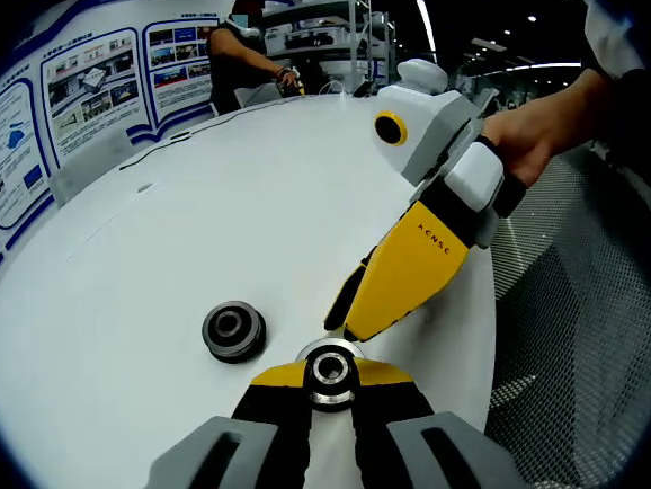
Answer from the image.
Query: Compute the depth of the loose wheel at (234,330) in camera coordinates.
Result: 13.6 cm
Query: quick q: the table at (162,201) under 60 cm from the cam?
Result: yep
Query: Range to the spot at pixel (119,257)?
Result: 22.9 cm
Query: Please tell me the depth of the spot at pixel (337,423) as seen from the camera.
Result: 11.0 cm
Query: Find the distance between the spot at pixel (429,365) and the camera.
Result: 13.2 cm
Query: What depth would a depth sensor at the camera report for the spot at pixel (416,127)?
Result: 13.7 cm
